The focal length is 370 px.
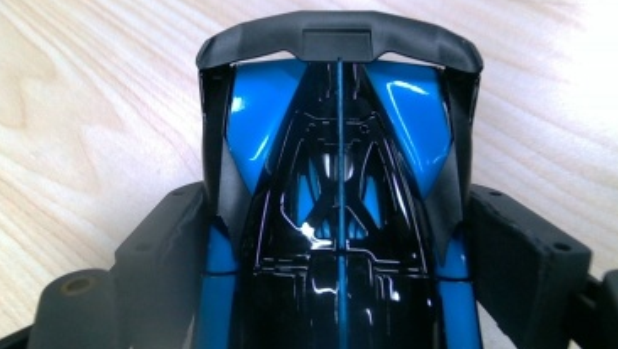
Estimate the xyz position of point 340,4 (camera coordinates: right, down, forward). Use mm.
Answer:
(13, -72, 157)

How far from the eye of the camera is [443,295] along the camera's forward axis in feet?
0.246

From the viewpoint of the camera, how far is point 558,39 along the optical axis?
148mm

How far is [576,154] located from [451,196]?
0.078 m

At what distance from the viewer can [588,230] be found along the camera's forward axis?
0.116 metres

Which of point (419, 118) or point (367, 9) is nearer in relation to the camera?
point (419, 118)

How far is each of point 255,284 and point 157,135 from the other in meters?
0.078

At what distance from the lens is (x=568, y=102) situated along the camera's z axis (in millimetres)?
136

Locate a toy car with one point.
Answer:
(336, 226)

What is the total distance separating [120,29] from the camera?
0.151 meters

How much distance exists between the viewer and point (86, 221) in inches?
4.59

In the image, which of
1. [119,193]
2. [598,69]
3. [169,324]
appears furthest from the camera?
[598,69]

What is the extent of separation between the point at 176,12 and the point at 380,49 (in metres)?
0.110

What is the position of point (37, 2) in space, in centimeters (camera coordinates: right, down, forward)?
(-11.8, -7.5, 15.8)

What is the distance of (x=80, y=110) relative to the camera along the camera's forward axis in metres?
0.134

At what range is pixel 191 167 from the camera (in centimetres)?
12.5

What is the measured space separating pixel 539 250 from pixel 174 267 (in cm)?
6.7

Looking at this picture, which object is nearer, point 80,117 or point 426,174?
point 426,174
